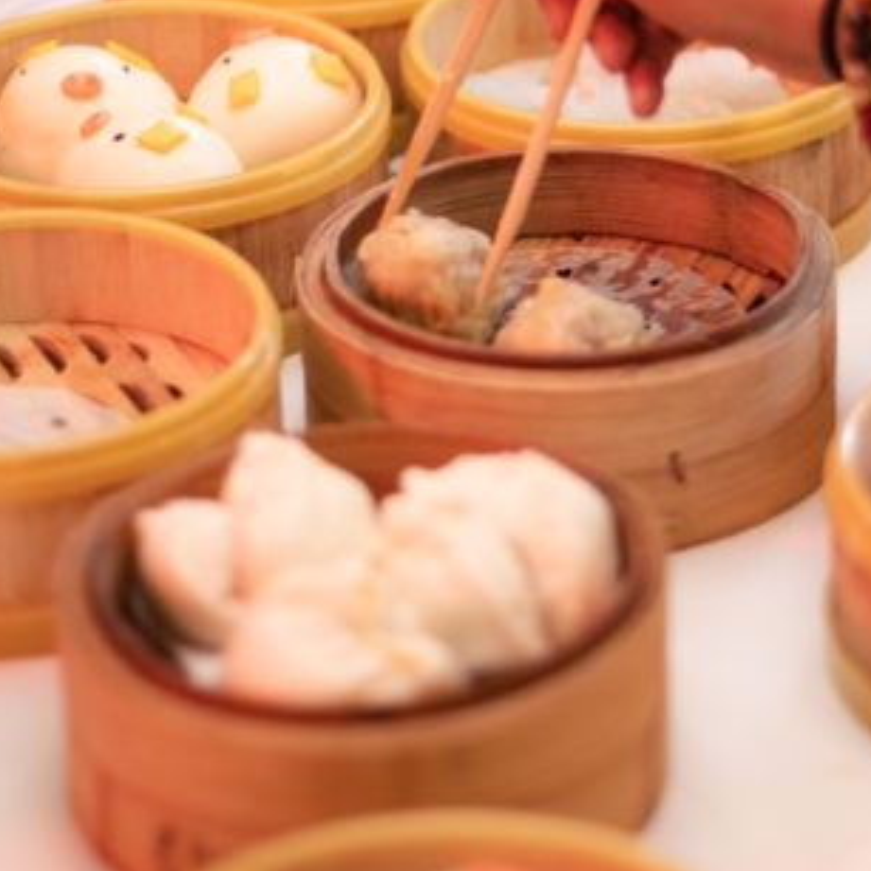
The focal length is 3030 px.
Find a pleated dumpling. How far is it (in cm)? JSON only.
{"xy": [534, 526], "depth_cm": 79.0}
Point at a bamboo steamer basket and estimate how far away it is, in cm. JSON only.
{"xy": [341, 764], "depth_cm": 73.3}
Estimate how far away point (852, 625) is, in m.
0.84
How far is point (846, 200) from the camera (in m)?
1.11
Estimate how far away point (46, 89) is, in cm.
105.6
